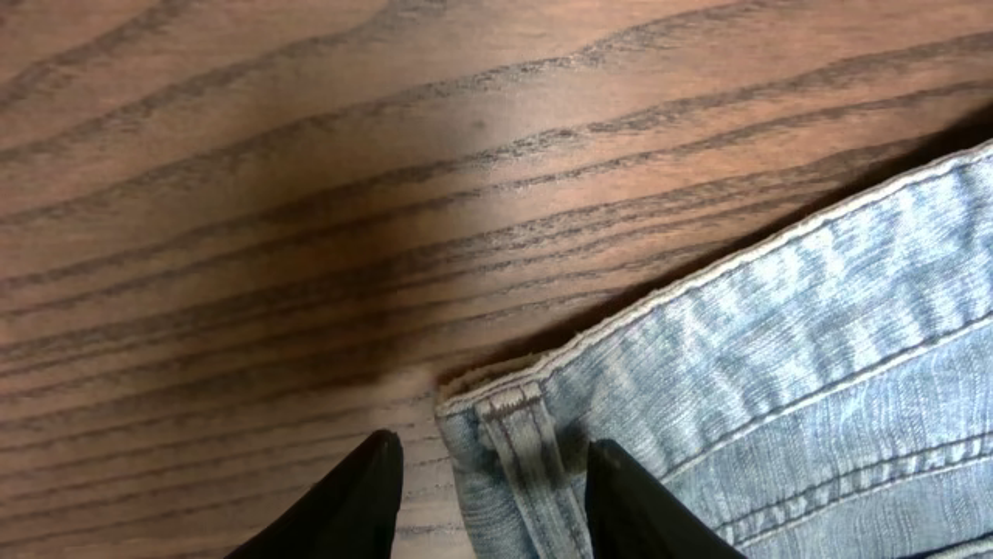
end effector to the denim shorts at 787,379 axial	32 mm.
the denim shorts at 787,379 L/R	Right.
